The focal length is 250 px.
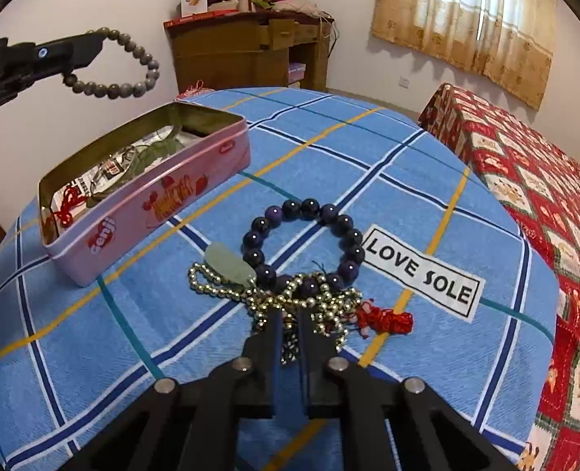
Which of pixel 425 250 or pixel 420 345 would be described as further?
pixel 425 250

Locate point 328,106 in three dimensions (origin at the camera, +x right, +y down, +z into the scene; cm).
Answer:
(5.7, -18.9, 32.5)

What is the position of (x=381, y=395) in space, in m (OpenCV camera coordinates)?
(0.028, 0.048, 0.061)

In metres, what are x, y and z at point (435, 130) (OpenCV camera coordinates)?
(0.624, -0.464, 0.878)

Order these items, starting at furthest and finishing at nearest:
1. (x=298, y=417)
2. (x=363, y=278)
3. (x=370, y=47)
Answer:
(x=370, y=47) → (x=363, y=278) → (x=298, y=417)

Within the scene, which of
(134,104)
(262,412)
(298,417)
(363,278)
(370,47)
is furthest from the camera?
(370,47)

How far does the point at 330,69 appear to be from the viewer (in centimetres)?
182.9

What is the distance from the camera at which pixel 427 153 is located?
244mm

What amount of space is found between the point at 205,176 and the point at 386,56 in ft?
6.97

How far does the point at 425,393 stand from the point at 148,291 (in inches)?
6.13

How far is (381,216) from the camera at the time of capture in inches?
7.28

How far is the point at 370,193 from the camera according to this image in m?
0.20

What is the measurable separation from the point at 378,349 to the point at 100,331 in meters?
0.17

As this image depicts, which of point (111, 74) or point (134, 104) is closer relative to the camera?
point (111, 74)

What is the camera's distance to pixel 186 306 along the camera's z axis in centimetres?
13.3

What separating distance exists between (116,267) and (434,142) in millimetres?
369

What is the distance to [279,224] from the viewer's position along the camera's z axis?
0.18m

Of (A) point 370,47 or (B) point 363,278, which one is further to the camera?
(A) point 370,47

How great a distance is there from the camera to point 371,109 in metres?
0.33

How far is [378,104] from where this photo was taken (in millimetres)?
1883

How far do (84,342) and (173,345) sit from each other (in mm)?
67

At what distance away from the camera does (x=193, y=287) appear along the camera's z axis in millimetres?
141

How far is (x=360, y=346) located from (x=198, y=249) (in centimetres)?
11.9
